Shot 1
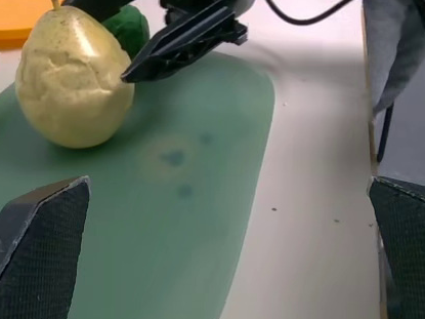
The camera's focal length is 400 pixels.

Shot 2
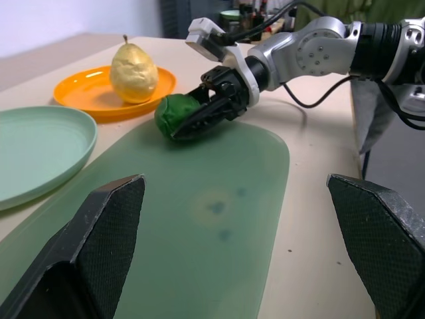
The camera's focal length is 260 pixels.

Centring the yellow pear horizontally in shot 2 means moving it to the right.
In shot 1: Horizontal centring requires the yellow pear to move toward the right.
